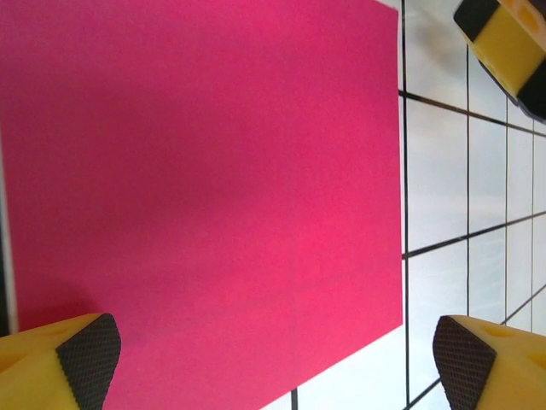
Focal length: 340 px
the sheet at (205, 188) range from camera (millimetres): 120
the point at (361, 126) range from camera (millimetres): 178
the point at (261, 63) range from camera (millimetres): 135
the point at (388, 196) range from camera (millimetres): 197
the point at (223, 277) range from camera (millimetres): 126
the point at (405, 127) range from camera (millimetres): 208
